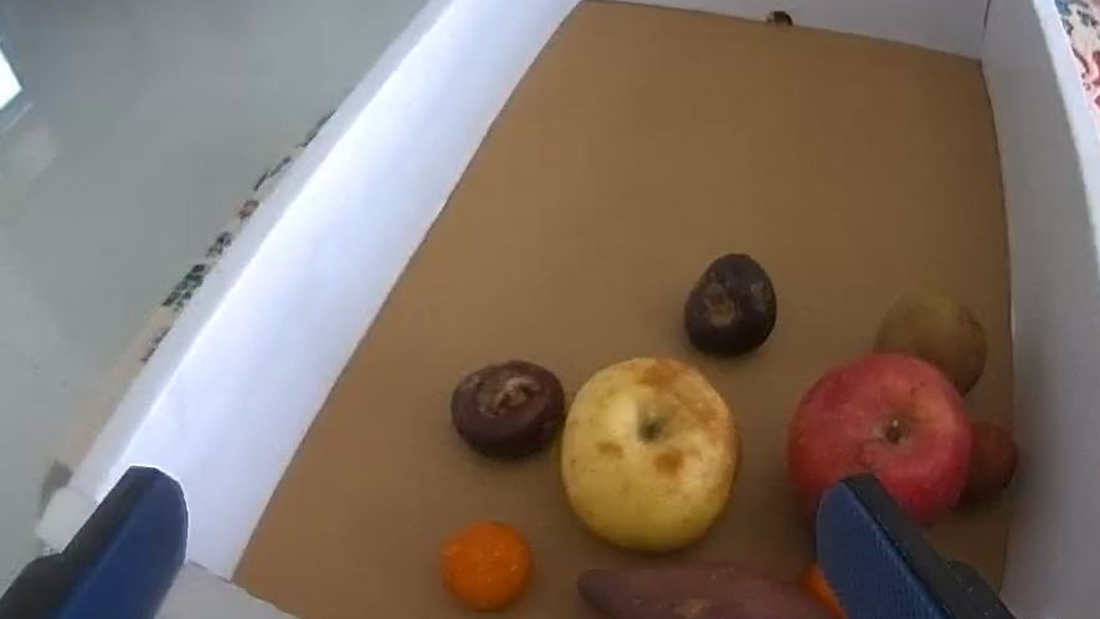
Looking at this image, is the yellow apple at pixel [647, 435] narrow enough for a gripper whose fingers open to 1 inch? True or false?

false

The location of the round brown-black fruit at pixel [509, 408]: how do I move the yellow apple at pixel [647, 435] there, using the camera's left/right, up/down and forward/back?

1.8 inches to the left / 0.0 inches up / 1.8 inches forward

